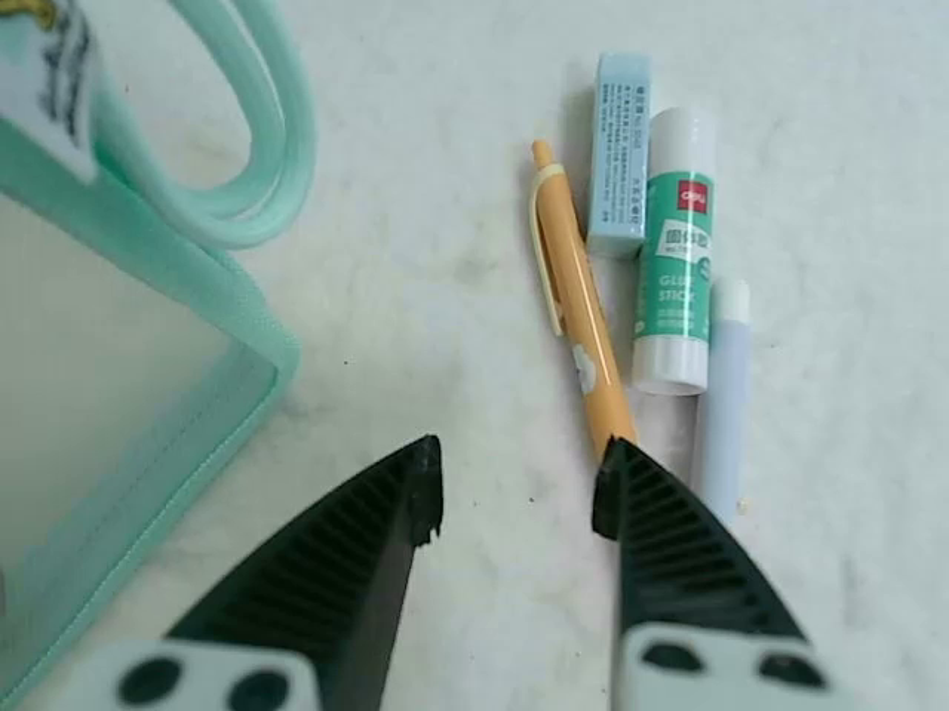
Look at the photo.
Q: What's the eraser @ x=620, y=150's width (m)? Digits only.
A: 0.015
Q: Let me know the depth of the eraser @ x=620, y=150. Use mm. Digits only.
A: 191
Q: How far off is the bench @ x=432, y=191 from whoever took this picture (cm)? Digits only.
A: 20.3
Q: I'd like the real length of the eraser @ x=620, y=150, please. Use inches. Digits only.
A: 2.4
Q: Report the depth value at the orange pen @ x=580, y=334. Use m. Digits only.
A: 0.186
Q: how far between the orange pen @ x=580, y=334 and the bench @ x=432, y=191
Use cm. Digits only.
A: 6.3
